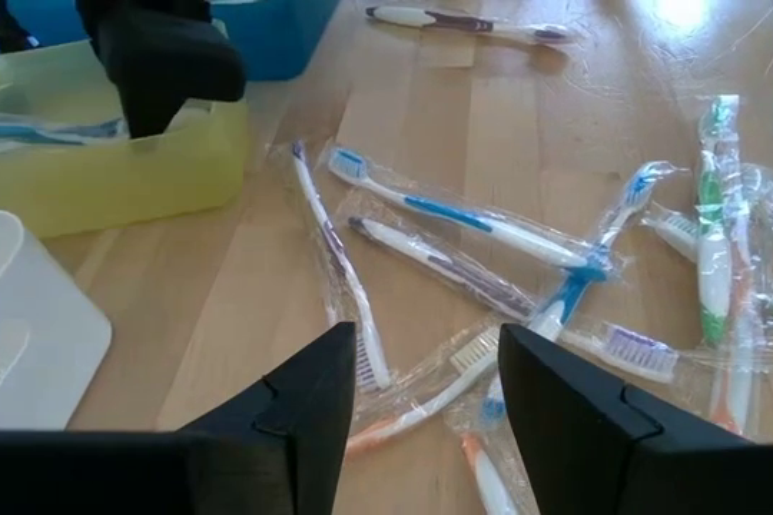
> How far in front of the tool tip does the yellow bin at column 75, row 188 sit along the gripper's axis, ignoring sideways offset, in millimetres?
185 millimetres
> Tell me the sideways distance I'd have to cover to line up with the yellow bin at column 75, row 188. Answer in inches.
7.9 inches to the left
